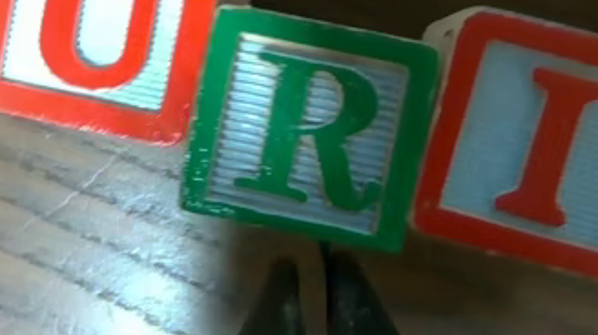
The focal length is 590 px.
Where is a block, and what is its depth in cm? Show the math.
Position in the image: (316, 97)
Endpoints: (198, 105), (421, 151)
Span in the image = sqrt((421 - 198)^2 + (151 - 105)^2) = 228 px
Real span: about 2.9 cm
Distance = focal length * real span / span in the image = 590 * 2.9 / 228 = 7.5 cm
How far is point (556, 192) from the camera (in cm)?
7.5
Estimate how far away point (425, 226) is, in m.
0.076
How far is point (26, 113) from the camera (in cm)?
7.8
